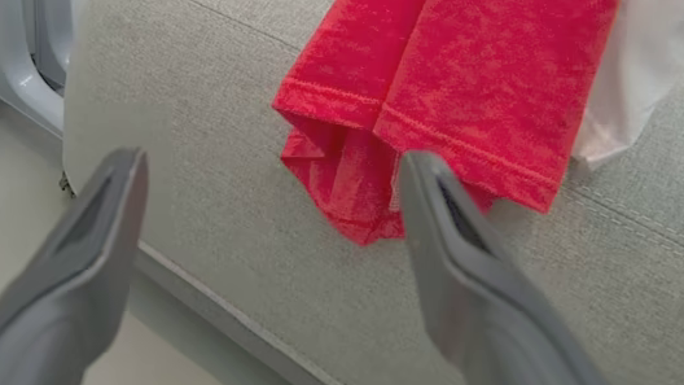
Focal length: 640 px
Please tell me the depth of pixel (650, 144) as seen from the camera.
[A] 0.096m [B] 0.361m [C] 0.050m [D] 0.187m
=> B
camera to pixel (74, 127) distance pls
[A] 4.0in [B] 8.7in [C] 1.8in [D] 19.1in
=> D
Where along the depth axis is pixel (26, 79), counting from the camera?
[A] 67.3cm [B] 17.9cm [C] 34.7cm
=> A
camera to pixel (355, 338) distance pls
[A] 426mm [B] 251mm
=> A
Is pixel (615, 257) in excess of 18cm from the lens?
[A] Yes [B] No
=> A
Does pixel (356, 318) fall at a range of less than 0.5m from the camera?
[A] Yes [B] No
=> A
